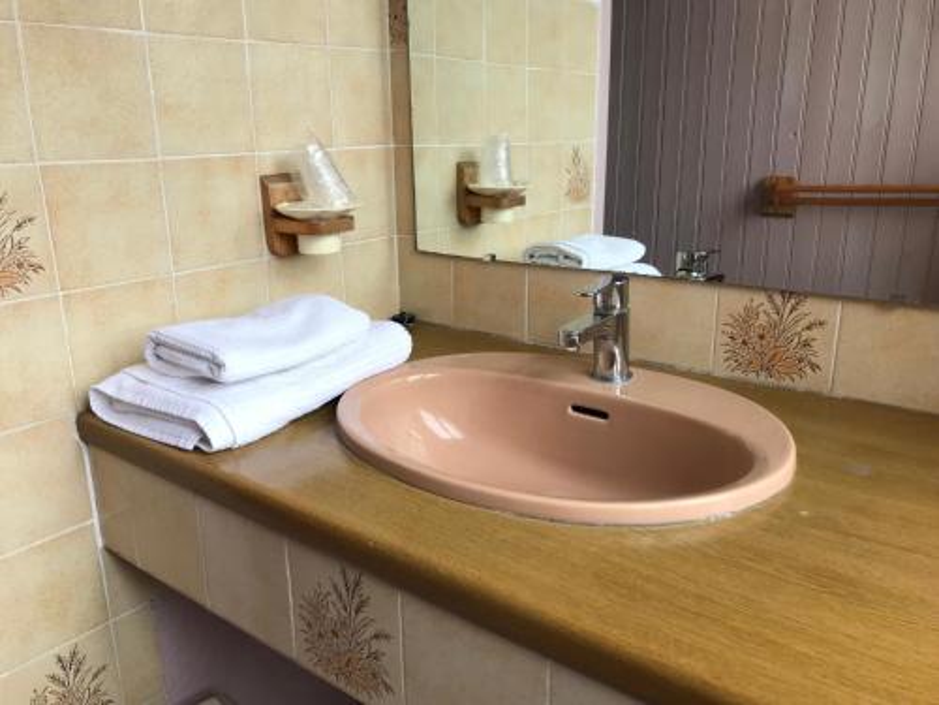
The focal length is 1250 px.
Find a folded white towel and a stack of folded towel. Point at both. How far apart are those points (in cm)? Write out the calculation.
Folded white towel: pixel (243, 401), depth ≈ 125.6 cm
Stack of folded towel: pixel (248, 371), depth ≈ 127.8 cm
Offset in the image plane ≈ 3.0 cm
Depth offset = 127.8 - 125.6 = 2.2 cm
Distance = √(offset in the image plane² + depth offset²) = √(3.0² + 2.2²) = 3.7 cm
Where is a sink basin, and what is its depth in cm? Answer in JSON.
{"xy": [568, 440], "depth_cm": 135.6}
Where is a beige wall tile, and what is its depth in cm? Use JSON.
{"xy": [246, 576], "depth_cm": 122.6}
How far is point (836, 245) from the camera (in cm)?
127.6
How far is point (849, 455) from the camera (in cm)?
119.4
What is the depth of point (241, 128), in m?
1.434
